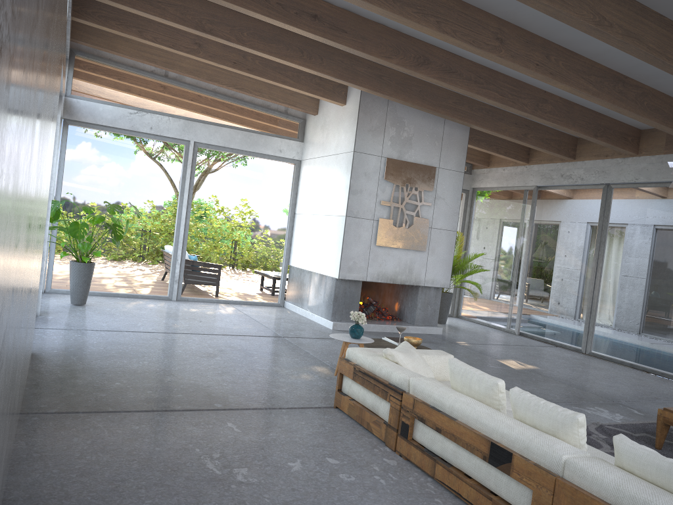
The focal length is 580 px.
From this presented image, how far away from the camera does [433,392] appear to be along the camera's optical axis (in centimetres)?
370

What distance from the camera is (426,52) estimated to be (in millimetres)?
6982

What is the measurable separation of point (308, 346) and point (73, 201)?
4589mm

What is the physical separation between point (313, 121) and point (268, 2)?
162 inches

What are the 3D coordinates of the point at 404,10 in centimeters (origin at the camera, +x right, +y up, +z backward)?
(64, 228, -549)

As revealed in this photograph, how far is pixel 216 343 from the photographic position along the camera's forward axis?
6.76 metres

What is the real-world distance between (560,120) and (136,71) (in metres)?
6.46

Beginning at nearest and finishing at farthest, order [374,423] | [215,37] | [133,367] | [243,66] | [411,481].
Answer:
1. [411,481]
2. [374,423]
3. [133,367]
4. [215,37]
5. [243,66]

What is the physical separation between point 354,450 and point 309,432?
0.40 meters

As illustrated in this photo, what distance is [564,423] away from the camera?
2.95 m

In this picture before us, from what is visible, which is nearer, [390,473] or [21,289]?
[21,289]

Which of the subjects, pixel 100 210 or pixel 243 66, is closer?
pixel 243 66

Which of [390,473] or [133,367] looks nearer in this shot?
[390,473]

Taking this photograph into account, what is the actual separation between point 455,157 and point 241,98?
3791 millimetres

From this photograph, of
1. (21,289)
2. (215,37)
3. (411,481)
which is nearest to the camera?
(21,289)

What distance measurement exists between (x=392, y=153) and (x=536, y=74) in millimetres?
2990

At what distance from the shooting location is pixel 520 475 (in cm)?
291

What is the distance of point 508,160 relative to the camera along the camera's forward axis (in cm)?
1121

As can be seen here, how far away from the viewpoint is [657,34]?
17.3 feet

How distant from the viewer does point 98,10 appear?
7.48 m

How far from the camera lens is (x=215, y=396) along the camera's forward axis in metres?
4.73

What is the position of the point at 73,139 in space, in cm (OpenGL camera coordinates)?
(-405, 175, -899)

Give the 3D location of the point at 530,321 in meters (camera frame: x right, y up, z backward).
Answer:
(3.49, -1.24, -10.52)
